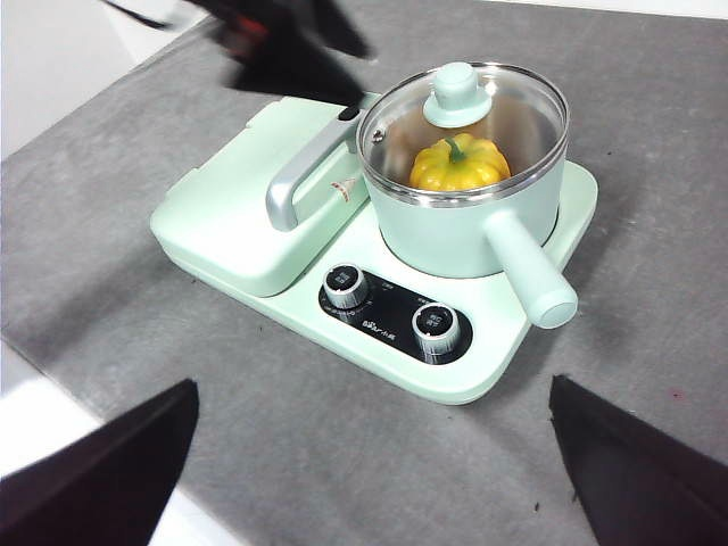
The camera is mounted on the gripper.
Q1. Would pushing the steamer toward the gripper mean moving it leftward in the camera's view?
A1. yes

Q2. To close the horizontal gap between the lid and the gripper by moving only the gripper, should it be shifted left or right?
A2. right

